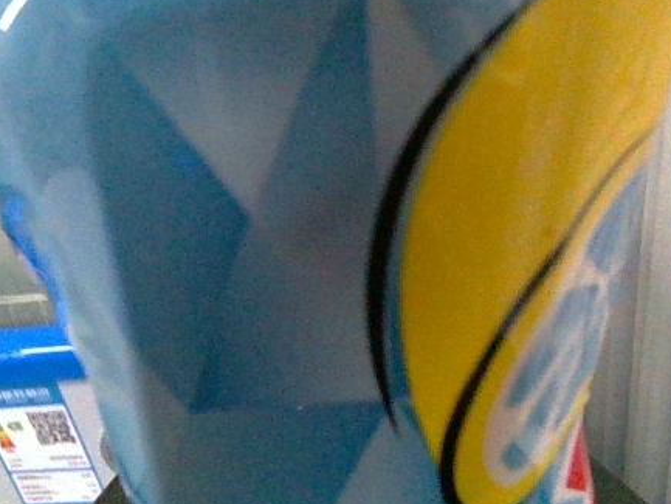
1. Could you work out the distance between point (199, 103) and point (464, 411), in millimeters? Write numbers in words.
Thirty-eight millimetres
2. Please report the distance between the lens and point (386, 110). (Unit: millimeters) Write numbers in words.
Forty-nine millimetres
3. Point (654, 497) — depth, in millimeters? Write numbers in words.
Six hundred seventy-six millimetres
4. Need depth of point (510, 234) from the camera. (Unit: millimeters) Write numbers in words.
Fifty-five millimetres
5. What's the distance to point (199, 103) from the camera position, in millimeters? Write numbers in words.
Forty-eight millimetres
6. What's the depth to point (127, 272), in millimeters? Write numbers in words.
Fifty-two millimetres
